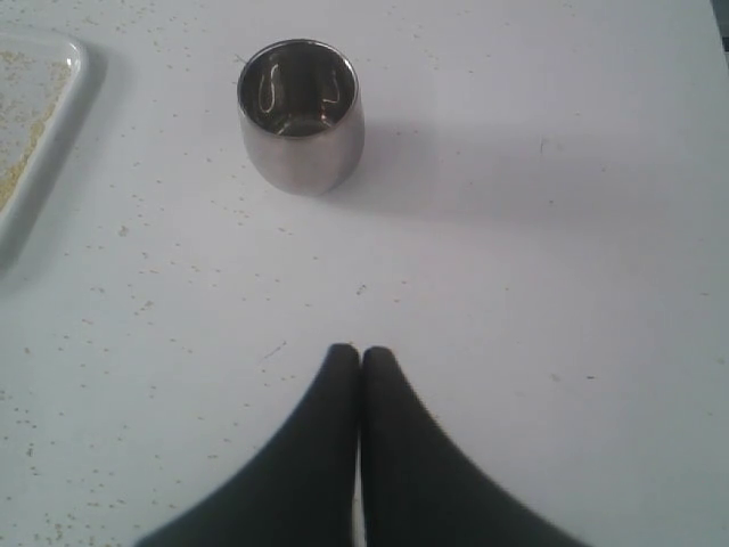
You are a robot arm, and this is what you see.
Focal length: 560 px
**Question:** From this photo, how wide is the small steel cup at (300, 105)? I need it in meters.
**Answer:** 0.067m

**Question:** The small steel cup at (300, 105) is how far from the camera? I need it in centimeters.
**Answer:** It's 36.0cm away.

